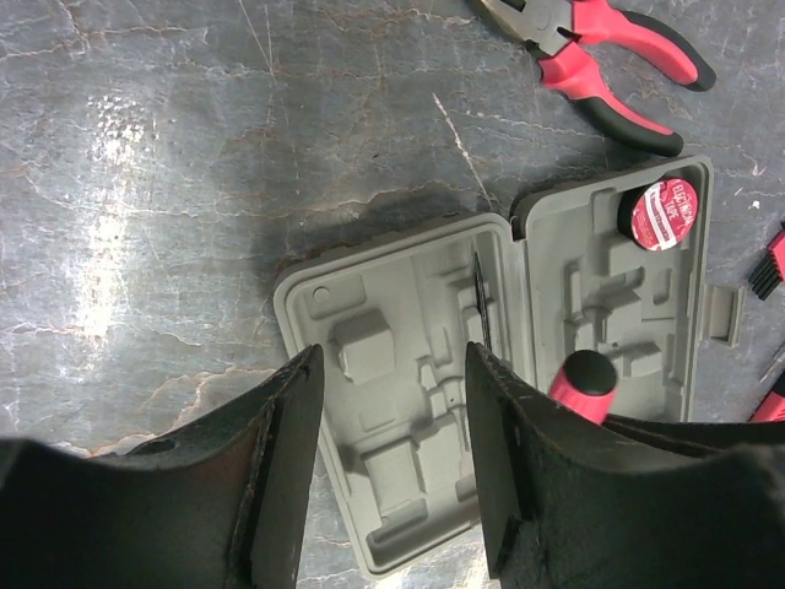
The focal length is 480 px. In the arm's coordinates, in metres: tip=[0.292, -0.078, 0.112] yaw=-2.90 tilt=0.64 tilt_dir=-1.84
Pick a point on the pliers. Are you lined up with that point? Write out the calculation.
Pliers: pixel (552, 25)
Where the gripper would land if it went straight down: (333, 285)
Error right in the image ≈ 0.107 m
Error up in the image ≈ 0.115 m
Image right, in the arm's axes = (cos(yaw), sin(yaw)) = (cos(-2.90), sin(-2.90)) = (-0.971, -0.239)
Image up, in the arm's axes = (-sin(yaw), cos(yaw)) = (0.239, -0.971)
Move = error right * image right + error up * image up = 0.107 * (-0.971, -0.239) + 0.115 * (0.239, -0.971) = (-0.076, -0.137) m
Target = tip + move = (0.292, -0.078) + (-0.076, -0.137) = (0.216, -0.215) m
Length of the move = sqrt((-0.076)^2 + (-0.137)^2) = 0.157 m
Lined up (within 0.02 m)? 0.157 >= 0.02, so no
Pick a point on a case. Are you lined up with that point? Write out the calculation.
Case: pixel (388, 303)
Where the gripper would land if it went straight down: (333, 285)
Error right in the image ≈ 0.031 m
Error up in the image ≈ -0.017 m
Image right, in the arm's axes = (cos(yaw), sin(yaw)) = (cos(-2.90), sin(-2.90)) = (-0.971, -0.239)
Image up, in the arm's axes = (-sin(yaw), cos(yaw)) = (0.239, -0.971)
Move = error right * image right + error up * image up = 0.031 * (-0.971, -0.239) + (-0.017) * (0.239, -0.971) = (-0.034, 0.009) m
Target = tip + move = (0.292, -0.078) + (-0.034, 0.009) = (0.258, -0.069) m
Length of the move = sqrt((-0.034)^2 + 0.009^2) = 0.035 m
Lined up (within 0.02 m)? 0.035 >= 0.02, so no
